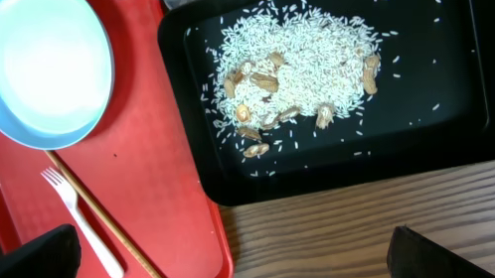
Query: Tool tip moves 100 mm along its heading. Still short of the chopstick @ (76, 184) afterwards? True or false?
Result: True
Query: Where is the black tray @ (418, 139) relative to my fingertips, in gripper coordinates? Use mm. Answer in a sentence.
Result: Shift 168 mm right, 64 mm down and 189 mm forward.
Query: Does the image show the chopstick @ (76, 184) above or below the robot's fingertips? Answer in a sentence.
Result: The chopstick @ (76, 184) appears above the robot's fingertips in the image.
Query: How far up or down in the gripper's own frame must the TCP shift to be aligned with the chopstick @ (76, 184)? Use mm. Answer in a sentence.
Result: The up/down offset of the chopstick @ (76, 184) from the tool axis, in the gripper's own frame, is 150 mm down.
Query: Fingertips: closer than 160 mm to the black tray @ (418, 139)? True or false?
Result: False
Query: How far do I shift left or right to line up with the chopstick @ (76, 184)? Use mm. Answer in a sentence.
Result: My estimate is 186 mm left.
